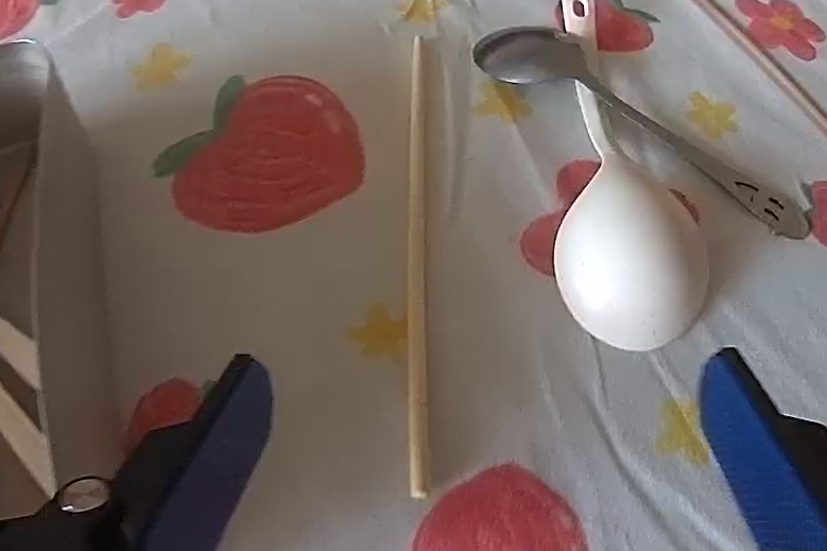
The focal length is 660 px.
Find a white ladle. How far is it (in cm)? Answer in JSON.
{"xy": [626, 250], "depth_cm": 20.6}
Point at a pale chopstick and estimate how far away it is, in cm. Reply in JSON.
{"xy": [414, 134], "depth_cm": 25.4}
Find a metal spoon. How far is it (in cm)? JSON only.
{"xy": [520, 52], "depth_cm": 28.4}
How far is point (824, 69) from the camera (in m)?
0.307
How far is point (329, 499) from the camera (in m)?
0.171
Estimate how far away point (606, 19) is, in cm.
31.1
